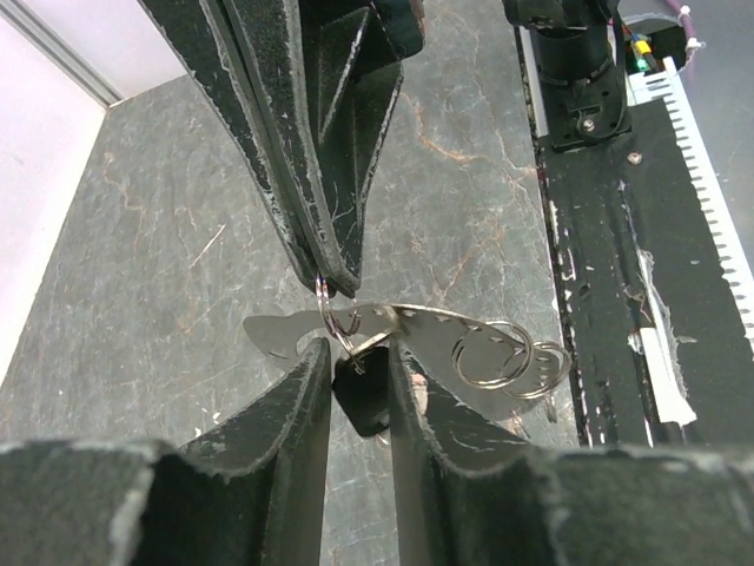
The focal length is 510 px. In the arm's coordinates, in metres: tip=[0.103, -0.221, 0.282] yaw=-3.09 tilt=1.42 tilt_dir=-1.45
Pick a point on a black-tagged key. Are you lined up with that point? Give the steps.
Black-tagged key: pixel (358, 388)
Spot straight below the gripper: (358, 348)
Offset right in the picture ≈ -0.002 m
Offset up in the picture ≈ -0.011 m
Picture right, in the arm's axes = (cos(yaw), sin(yaw)) = (cos(-3.09), sin(-3.09)) = (-0.999, -0.052)
Picture up, in the arm's axes = (-sin(yaw), cos(yaw)) = (0.052, -0.999)
Move = offset right · picture right + offset up · picture up = -0.002 · (-0.999, -0.052) + (-0.011) · (0.052, -0.999) = (0.001, 0.011) m
Goal = tip + move = (0.103, -0.221) + (0.001, 0.011) = (0.104, -0.210) m
Length of the move = √(0.001² + 0.011²) = 0.011 m
Lined up (within 0.02 m)? 0.011 < 0.02, so yes
